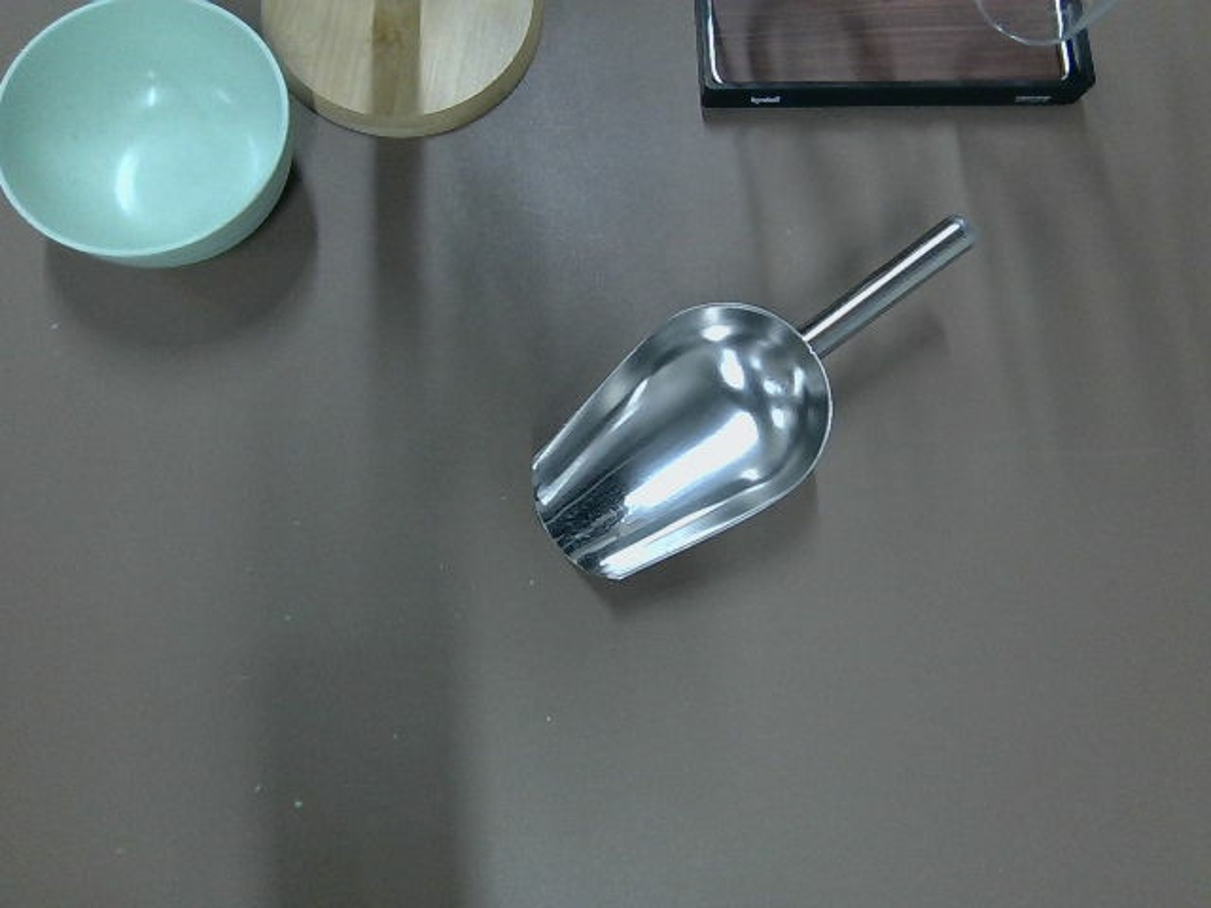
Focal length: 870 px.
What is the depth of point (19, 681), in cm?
40.0
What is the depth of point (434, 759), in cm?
40.2
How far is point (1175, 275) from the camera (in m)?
0.47
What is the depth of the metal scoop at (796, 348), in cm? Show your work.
Real size: about 24.0 cm
Edges: (561, 545), (955, 217)
Size in the image = sqrt((955 - 561)^2 + (545 - 217)^2) = 513 px
Depth = focal length * real size / size in the image = 870 * 24.0 / 513 = 40.7 cm
